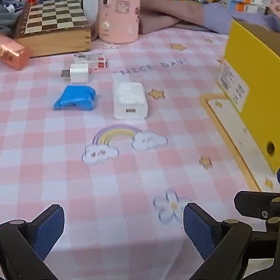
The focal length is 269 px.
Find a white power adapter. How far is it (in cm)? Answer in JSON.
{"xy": [129, 100], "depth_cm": 34.4}
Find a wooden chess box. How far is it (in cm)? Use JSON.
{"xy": [53, 26], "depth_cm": 47.1}
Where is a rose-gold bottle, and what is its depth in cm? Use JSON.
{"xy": [0, 47], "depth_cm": 40.6}
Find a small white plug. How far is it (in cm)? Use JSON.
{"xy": [77, 72], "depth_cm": 39.5}
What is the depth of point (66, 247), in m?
0.224
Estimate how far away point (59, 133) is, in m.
0.328
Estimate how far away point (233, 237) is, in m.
0.084
